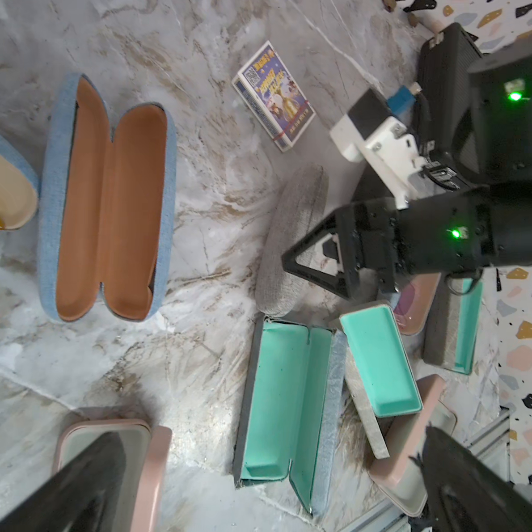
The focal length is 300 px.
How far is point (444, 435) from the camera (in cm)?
8.7
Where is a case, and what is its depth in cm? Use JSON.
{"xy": [293, 385], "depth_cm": 33.9}
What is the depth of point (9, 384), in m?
0.215
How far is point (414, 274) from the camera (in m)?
0.229
